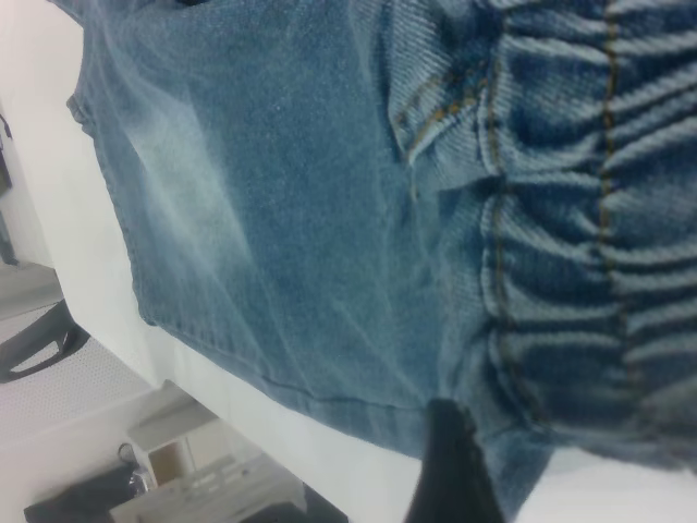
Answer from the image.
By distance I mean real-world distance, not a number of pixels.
From pixel (272, 461) to pixel (77, 402) it is 2.75 meters.
Depth comparison of pixel (69, 391) and pixel (272, 461): the farther is pixel (69, 391).
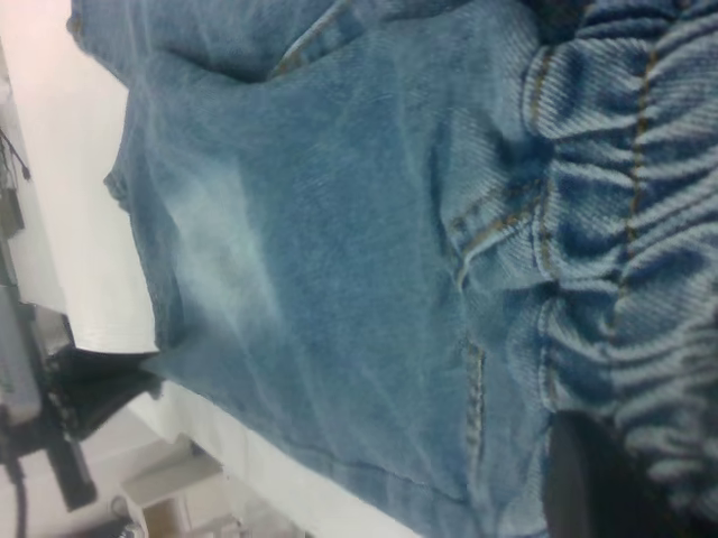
From pixel (166, 460) to pixel (162, 419) it is 2.80 meters.
Depth comparison of pixel (107, 463) and pixel (65, 221): the farther is pixel (107, 463).
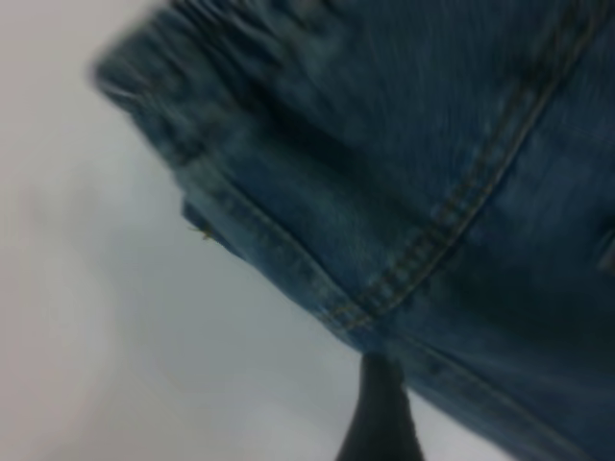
From pixel (50, 110) to pixel (336, 418) it is 0.17 meters.
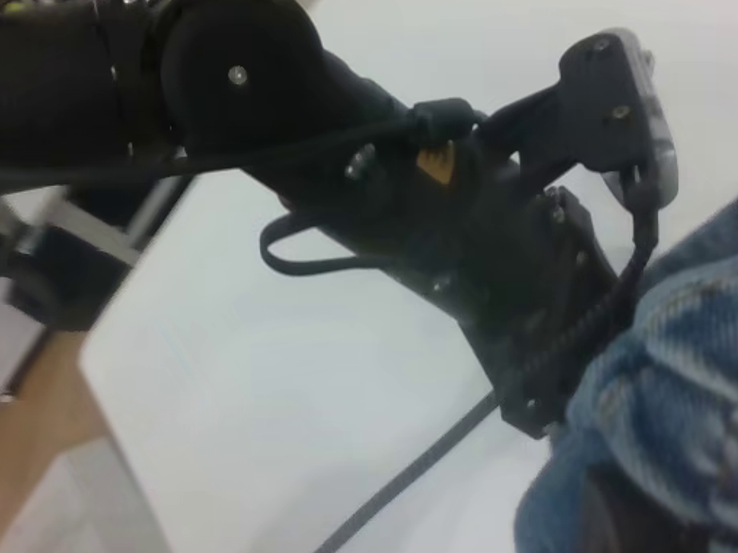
From pixel (734, 70) to pixel (301, 328) it is 0.33 meters.
